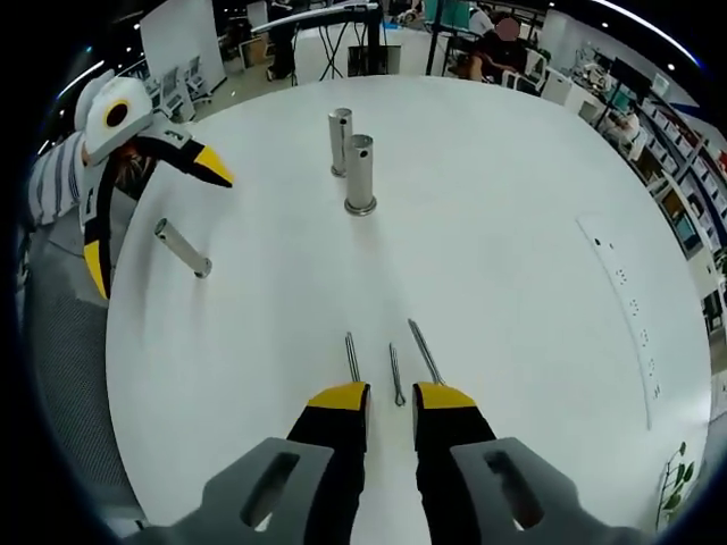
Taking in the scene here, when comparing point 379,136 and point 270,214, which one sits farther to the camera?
point 379,136

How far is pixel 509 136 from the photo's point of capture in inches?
10.69

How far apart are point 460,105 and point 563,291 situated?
1.100ft

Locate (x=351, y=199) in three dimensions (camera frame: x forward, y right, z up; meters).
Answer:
(0.177, -0.021, 0.060)

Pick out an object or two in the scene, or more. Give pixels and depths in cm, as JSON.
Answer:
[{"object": "metal pins", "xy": [360, 174], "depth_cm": 15.4}, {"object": "white table", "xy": [511, 227], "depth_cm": 18.9}]

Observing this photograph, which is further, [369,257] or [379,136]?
[379,136]

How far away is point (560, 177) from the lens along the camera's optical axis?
24.0 cm

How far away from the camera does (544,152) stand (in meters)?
0.266

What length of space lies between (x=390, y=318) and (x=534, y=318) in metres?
0.110

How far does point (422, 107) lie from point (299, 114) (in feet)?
0.594

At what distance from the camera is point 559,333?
0.147 m

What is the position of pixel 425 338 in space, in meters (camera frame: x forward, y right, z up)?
(0.145, 0.029, -0.038)

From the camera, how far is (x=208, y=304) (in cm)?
14.8

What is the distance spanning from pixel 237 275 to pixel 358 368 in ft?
0.369

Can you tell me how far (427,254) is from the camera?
172 mm

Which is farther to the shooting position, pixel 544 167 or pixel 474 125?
pixel 474 125

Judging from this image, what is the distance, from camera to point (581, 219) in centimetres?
20.6

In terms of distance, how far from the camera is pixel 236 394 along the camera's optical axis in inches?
4.81
